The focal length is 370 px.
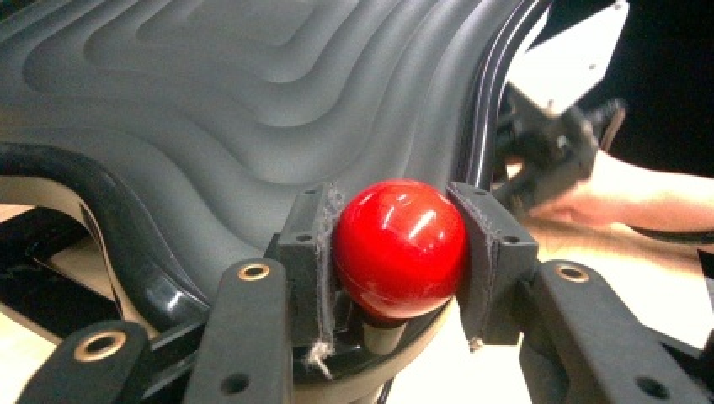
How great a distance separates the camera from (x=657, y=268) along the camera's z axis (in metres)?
0.329

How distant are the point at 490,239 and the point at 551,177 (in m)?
0.201

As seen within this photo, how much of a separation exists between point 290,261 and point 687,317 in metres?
0.350

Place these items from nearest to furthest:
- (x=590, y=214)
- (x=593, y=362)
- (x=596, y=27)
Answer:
(x=593, y=362) → (x=596, y=27) → (x=590, y=214)

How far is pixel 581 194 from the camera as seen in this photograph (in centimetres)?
28.6

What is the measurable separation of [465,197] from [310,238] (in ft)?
0.144

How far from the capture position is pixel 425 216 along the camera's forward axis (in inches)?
3.30

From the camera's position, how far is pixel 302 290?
0.076m

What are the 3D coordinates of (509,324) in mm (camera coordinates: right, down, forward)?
(33, 26, 79)

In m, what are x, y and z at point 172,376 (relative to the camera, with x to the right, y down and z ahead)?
(-0.030, 0.028, 0.059)

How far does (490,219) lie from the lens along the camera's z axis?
0.084 metres

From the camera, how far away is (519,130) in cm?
26.2

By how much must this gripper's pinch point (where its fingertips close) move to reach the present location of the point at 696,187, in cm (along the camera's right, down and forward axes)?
(26.7, -2.0, 18.3)

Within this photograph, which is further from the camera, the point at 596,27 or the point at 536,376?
the point at 596,27

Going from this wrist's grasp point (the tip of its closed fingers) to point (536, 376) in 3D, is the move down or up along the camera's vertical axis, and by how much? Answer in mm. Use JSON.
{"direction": "down", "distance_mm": 26}

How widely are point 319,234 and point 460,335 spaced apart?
191mm

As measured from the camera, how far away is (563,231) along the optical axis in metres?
0.354

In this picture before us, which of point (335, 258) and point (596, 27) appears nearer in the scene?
point (335, 258)

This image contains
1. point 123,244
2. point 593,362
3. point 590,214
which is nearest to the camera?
point 593,362

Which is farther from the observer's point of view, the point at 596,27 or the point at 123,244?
the point at 596,27

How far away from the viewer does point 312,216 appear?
0.086m

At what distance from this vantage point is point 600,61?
210mm

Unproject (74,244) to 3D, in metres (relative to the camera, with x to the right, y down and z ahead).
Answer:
(-0.189, 0.028, 0.243)

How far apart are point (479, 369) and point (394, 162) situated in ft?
0.449

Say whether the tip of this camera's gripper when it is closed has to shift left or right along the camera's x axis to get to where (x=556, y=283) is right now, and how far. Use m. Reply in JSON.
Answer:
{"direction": "right", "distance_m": 0.028}

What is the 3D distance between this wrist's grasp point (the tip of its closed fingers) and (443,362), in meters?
0.143

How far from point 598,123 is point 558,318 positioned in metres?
0.202
